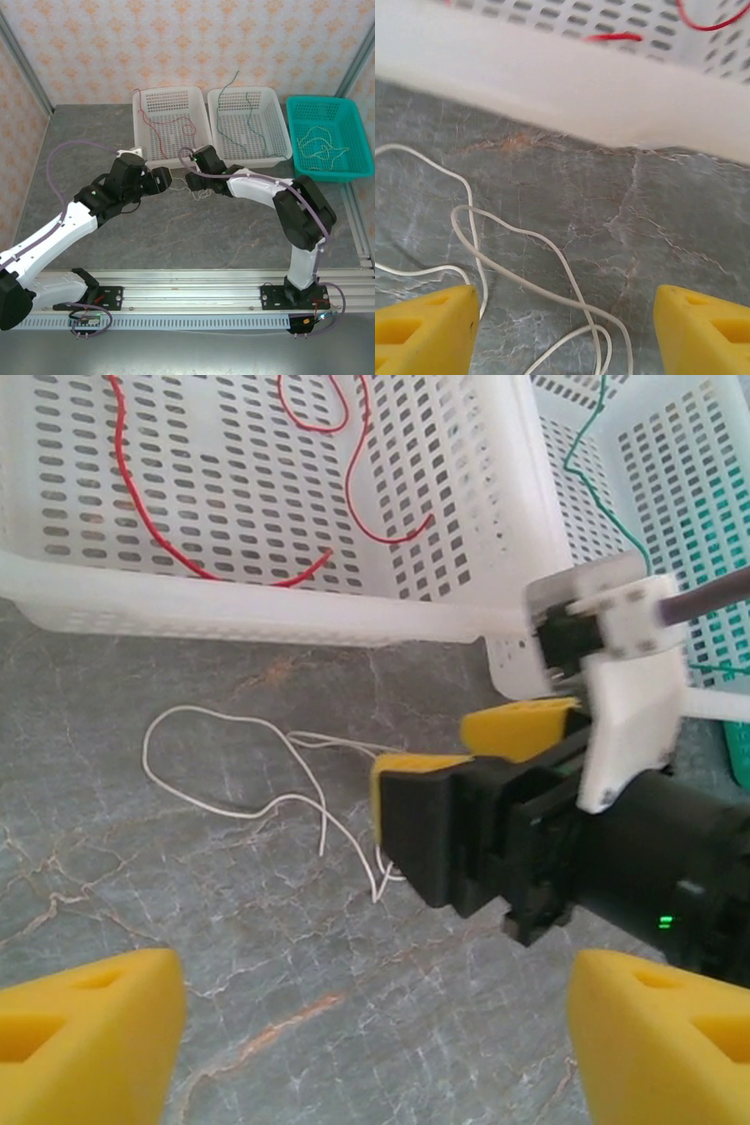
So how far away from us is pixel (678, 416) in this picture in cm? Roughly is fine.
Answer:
51 centimeters.
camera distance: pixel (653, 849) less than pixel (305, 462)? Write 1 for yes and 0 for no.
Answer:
1
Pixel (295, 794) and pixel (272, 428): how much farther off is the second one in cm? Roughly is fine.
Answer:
5 centimeters.
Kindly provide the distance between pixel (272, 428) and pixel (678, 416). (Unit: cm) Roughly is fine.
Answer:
36 centimeters.
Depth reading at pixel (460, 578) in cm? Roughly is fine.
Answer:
33 centimeters.
